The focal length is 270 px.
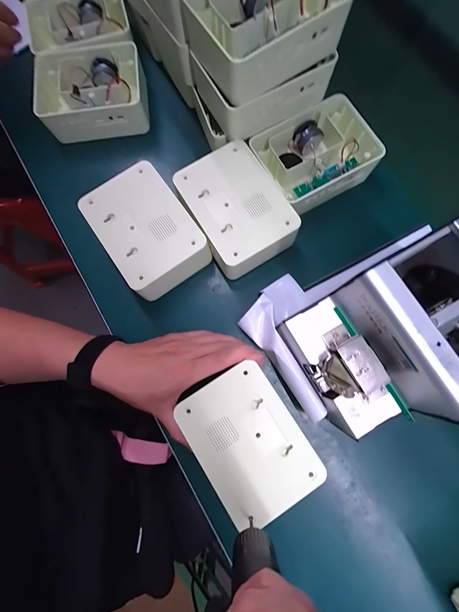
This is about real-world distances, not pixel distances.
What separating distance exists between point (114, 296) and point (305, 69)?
13.37 inches

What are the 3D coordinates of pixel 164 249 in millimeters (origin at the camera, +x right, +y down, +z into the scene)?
(-74, -64, 311)

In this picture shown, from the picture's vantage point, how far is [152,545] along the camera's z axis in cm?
35.6

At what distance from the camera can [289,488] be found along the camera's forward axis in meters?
0.262

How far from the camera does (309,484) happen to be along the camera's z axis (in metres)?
0.263

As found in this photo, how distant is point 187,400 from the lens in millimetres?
282

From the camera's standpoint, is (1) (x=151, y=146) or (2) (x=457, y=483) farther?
(1) (x=151, y=146)

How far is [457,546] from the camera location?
0.955 feet

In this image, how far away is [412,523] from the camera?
0.299 metres

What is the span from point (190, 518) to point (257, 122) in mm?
520

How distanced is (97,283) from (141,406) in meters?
0.159

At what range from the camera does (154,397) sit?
0.917 feet

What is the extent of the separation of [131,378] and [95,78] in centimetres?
42.0

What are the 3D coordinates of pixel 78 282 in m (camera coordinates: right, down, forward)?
(-0.625, -0.095, 1.119)

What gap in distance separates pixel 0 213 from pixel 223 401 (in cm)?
83.6

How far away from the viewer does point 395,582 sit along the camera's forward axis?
0.952ft

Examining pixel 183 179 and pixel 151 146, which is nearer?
pixel 183 179

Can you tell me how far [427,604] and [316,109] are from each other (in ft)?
1.898

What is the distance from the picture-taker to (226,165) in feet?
1.091

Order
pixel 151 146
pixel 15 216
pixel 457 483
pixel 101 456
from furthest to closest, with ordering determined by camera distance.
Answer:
1. pixel 15 216
2. pixel 151 146
3. pixel 101 456
4. pixel 457 483

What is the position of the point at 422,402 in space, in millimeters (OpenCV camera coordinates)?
(172, 86, 242)

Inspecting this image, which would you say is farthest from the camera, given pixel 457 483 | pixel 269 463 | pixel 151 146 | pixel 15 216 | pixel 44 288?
pixel 44 288

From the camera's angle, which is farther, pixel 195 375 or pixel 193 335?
pixel 193 335
